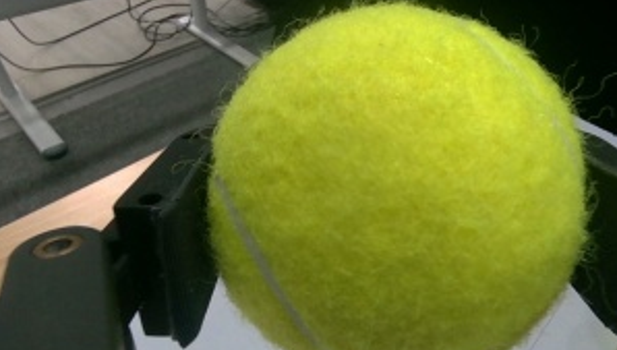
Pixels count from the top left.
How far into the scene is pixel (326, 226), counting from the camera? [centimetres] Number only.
6.8
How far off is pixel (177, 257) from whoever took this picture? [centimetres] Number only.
8.1
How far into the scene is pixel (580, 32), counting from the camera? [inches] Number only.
41.2
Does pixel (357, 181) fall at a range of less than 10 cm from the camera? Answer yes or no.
Yes
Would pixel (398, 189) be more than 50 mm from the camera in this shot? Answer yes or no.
Yes
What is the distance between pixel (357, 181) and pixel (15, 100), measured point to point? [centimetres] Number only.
183.8
